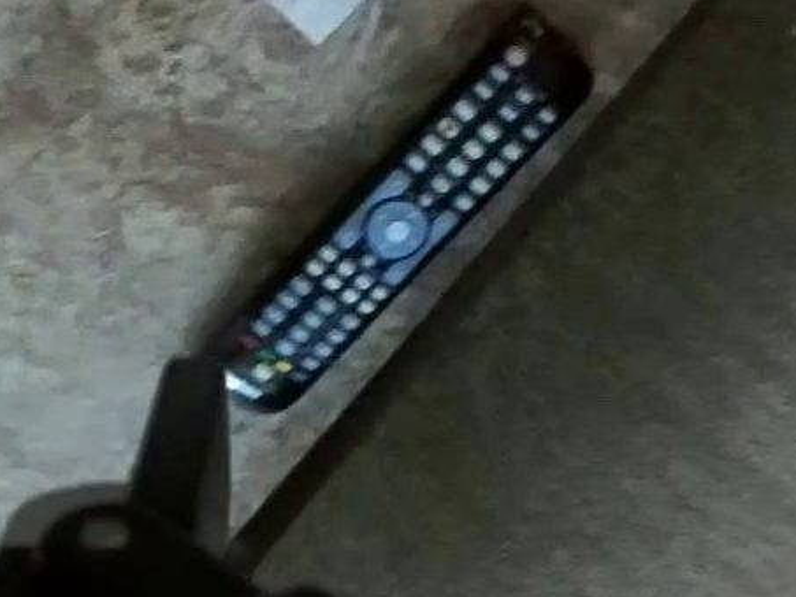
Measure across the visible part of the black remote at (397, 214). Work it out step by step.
True size ~ 4.4 cm
Opposite edges: (362, 182), (437, 251)
Apparent size = sqrt((437 - 362)**2 + (251 - 182)**2) = 102 px
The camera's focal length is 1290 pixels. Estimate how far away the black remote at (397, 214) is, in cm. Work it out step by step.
Distance = focal length * true size / apparent size = 1290 * 4.4 / 102 = 55.6 cm
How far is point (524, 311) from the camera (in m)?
0.539
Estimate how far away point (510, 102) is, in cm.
52.3
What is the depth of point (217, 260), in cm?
56.4
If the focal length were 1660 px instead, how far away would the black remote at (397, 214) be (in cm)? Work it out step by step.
Distance = focal length * true size / apparent size = 1660 * 4.4 / 102 = 71.6 cm
